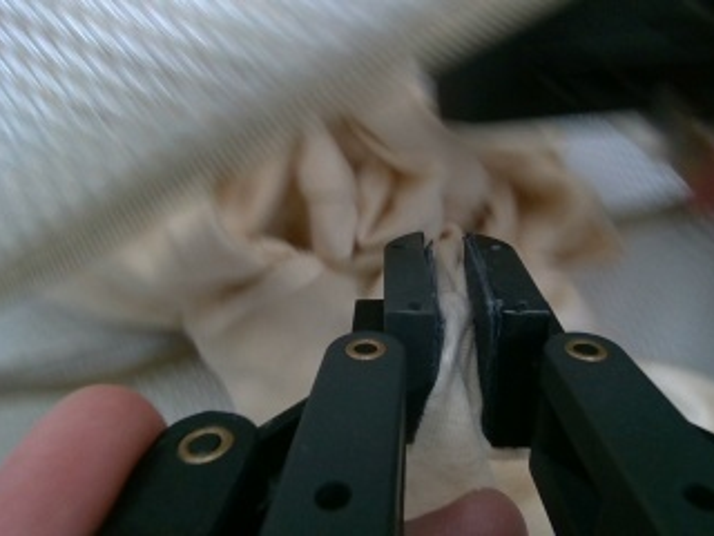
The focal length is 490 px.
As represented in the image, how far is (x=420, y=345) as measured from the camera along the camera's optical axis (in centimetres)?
8.1

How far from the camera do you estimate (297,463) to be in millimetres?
54

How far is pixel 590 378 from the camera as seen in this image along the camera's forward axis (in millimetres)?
65

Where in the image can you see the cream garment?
(371,202)

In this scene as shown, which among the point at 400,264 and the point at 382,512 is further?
the point at 400,264

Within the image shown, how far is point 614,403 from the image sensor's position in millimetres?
60

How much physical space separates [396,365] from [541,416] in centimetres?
2.5

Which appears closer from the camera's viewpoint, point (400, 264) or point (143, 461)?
point (143, 461)

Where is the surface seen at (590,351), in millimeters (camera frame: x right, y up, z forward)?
(36, -13, 72)

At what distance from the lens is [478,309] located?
8.9 cm

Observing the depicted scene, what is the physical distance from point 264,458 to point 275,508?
0.051ft

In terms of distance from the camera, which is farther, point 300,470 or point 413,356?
point 413,356

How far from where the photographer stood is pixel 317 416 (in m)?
0.06

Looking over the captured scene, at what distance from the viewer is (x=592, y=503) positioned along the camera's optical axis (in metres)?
0.06

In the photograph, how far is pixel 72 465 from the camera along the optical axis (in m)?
0.05

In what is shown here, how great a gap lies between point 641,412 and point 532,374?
0.02m

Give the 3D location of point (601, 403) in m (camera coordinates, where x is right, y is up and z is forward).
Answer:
(0.032, -0.017, 0.060)

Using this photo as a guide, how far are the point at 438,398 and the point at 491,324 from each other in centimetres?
1.7
